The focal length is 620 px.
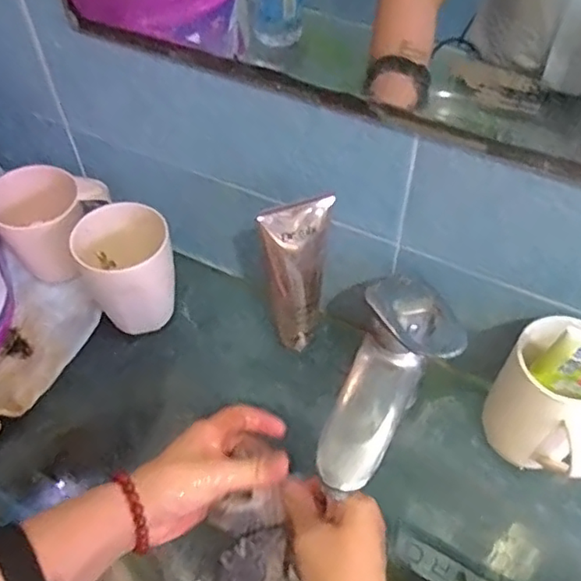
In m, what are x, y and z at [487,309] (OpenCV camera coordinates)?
(0.155, 0.015, 0.481)

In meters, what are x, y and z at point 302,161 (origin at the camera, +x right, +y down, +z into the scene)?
(0.009, -0.097, 0.464)

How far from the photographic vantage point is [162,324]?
0.580 metres

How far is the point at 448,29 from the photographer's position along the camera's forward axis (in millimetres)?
837

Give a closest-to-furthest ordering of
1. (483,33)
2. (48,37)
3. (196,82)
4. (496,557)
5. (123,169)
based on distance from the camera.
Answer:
(196,82) < (48,37) < (123,169) < (496,557) < (483,33)

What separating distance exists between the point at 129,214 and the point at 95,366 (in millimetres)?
140

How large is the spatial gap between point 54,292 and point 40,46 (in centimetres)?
21.8

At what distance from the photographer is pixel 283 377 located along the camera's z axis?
1.874ft

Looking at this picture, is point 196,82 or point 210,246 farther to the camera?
point 210,246

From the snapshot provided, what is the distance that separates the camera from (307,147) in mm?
452

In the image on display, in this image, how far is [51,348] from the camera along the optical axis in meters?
0.558

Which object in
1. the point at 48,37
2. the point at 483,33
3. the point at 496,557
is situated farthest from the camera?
the point at 483,33

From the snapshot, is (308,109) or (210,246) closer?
(308,109)

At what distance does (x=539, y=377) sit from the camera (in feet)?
1.318

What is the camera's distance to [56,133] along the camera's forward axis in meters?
0.641

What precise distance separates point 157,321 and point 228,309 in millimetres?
66

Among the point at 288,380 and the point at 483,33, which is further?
the point at 483,33

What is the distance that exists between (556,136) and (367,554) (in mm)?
294

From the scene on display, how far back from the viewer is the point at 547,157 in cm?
35.9

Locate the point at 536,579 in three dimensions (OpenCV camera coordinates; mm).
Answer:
(294, 345, 722)

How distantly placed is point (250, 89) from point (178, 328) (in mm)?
241

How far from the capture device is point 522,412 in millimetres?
453

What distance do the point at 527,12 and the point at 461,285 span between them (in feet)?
1.597
